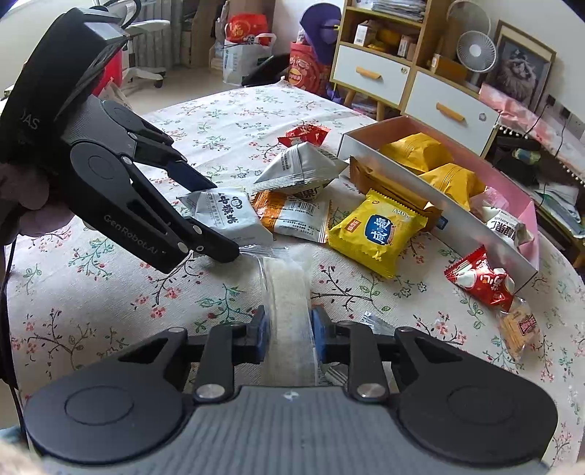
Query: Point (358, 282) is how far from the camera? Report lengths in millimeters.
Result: 202
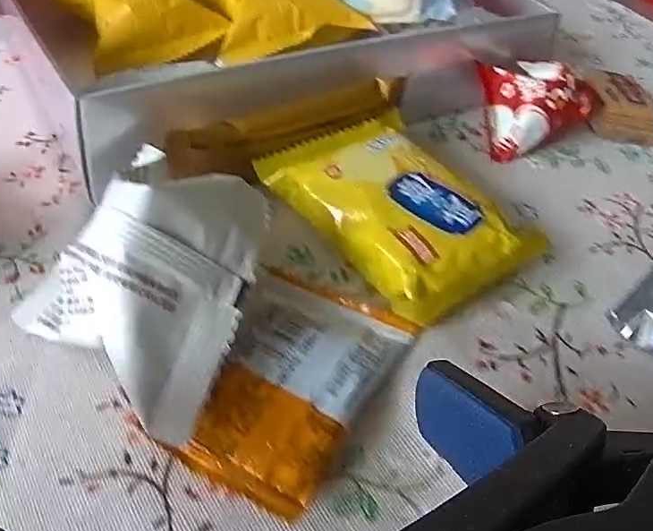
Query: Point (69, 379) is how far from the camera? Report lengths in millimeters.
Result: 186
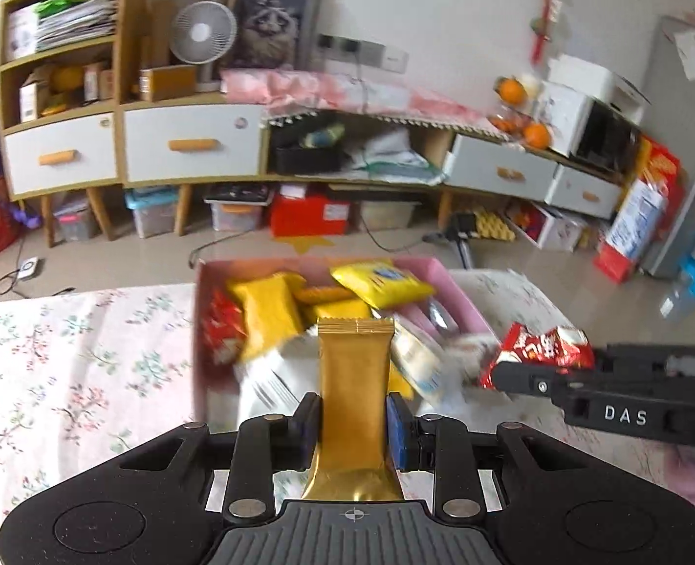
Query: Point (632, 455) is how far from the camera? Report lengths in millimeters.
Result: 261
